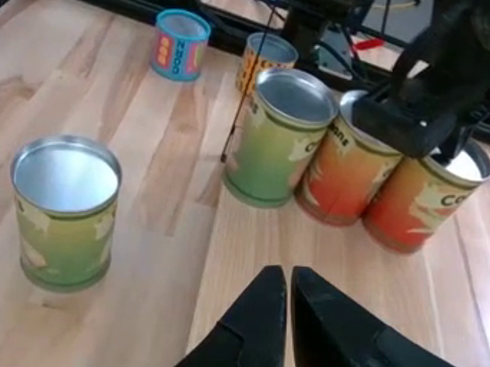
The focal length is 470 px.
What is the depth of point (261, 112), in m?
0.345
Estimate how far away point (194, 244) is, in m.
0.411
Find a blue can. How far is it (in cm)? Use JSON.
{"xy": [184, 29], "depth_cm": 53.7}
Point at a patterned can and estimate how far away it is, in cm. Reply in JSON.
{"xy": [424, 191], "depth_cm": 36.7}
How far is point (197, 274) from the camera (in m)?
0.392
